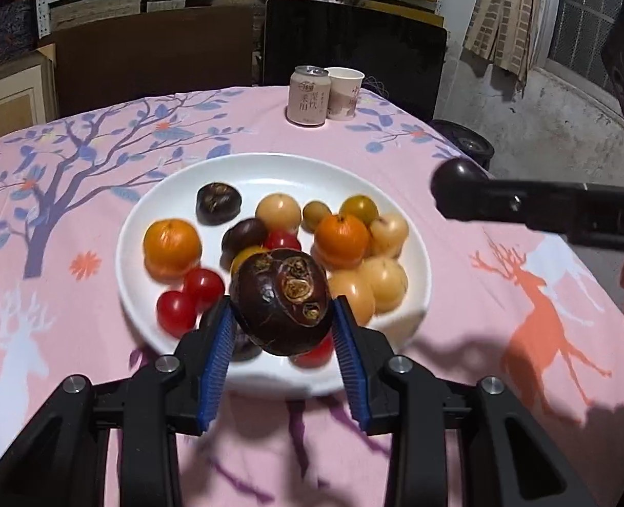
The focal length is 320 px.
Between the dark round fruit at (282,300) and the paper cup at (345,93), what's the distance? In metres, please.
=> 0.468 metres
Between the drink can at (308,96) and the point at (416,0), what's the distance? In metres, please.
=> 1.411 metres
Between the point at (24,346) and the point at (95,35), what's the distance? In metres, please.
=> 1.223 metres
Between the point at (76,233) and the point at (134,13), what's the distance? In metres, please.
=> 1.162 metres
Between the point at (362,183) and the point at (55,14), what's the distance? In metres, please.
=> 1.362 metres
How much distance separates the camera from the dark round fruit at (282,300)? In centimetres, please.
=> 10.5 centimetres
